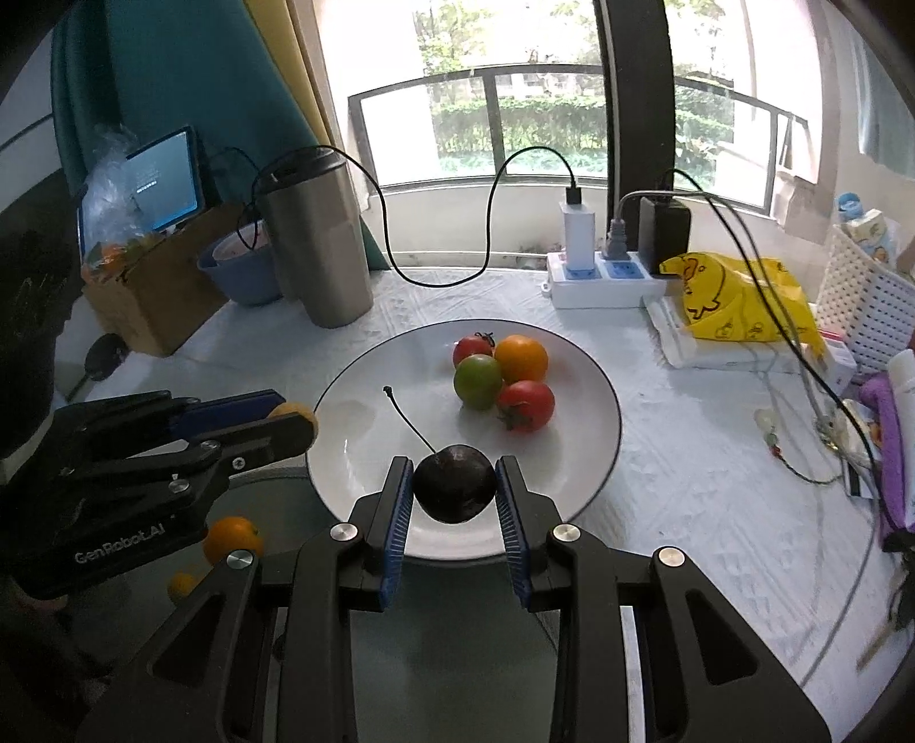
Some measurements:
Question: Someone directly in front of the camera, looking back at it, wants to face the cardboard box seen at (163, 298). Should they turn right or left?
Answer: right

Question: If this photo were printed mirror-reversed across a two-page spread, which page would the cardboard box seen at (163, 298) be on, left or right?
Answer: right

